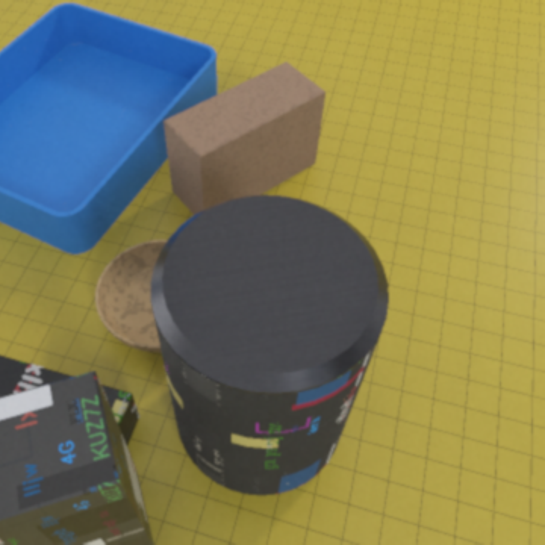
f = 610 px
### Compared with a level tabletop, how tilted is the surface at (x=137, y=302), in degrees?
0 deg.

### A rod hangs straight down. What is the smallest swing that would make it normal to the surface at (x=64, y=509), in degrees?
90 deg.

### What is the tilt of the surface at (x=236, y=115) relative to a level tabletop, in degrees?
0 deg.

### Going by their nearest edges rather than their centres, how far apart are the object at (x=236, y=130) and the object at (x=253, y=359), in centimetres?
7.6 cm.

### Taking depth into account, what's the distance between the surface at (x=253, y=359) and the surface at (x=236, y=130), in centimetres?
16.6 cm.

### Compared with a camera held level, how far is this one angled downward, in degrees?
55 deg.

